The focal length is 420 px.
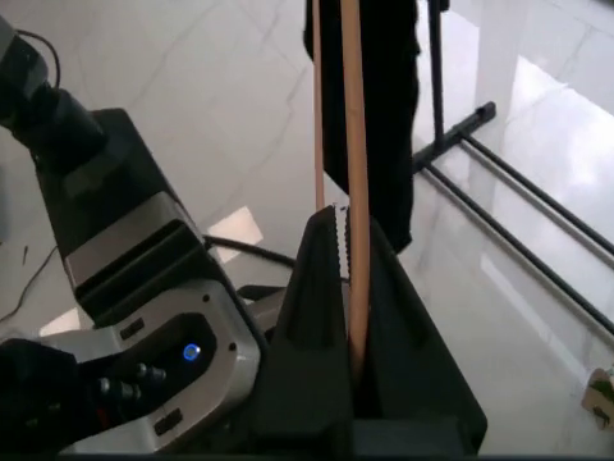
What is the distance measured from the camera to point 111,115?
1.893ft

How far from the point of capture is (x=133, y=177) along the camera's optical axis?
508 mm

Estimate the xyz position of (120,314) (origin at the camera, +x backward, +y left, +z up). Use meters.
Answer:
(-0.446, 0.202, -0.091)

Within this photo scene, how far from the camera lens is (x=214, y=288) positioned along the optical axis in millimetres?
426

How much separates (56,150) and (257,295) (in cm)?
52.7

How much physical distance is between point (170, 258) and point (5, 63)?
253 mm

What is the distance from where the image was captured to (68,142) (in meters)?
0.504

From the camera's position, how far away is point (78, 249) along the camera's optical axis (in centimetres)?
47.2

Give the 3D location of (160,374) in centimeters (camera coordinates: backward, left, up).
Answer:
(-41.2, 14.7, -14.4)

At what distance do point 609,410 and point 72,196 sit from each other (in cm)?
72.1

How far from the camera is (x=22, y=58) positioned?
16.90 inches

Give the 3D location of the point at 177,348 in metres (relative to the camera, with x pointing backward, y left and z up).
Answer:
(-0.431, 0.136, -0.123)

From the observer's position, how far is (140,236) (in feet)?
1.502

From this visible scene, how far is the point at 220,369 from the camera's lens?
0.363 m

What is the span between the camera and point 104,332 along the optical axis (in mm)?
415

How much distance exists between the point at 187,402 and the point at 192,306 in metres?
0.095
